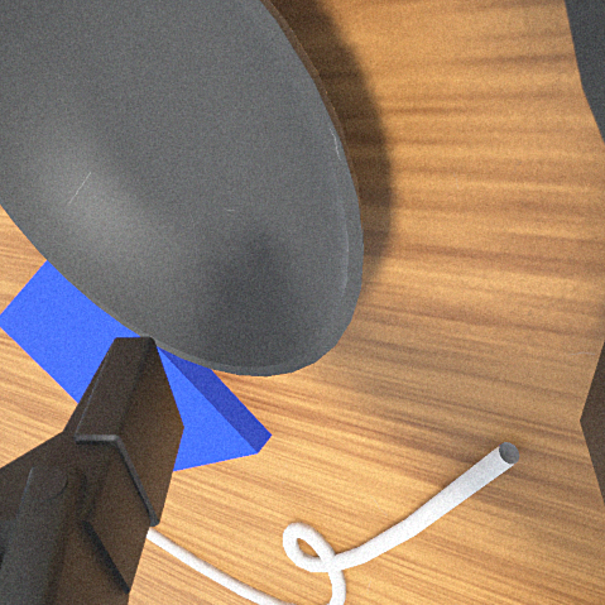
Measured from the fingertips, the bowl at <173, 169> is 8 cm away.
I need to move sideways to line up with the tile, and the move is 11 cm to the left.
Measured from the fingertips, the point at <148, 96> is 9 cm away.
